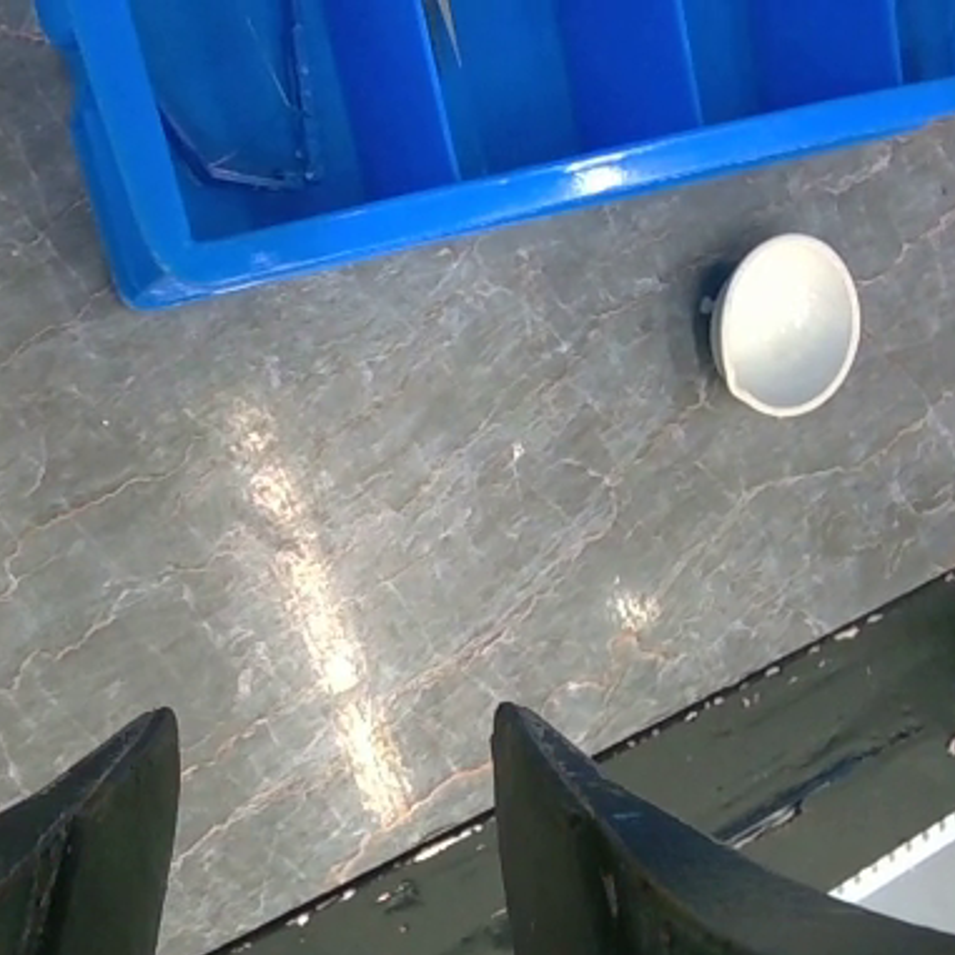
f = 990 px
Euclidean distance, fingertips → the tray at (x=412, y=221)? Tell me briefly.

Approximately 14.3 cm.

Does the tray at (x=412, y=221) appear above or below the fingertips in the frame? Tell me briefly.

In the frame, the tray at (x=412, y=221) is above the fingertips.

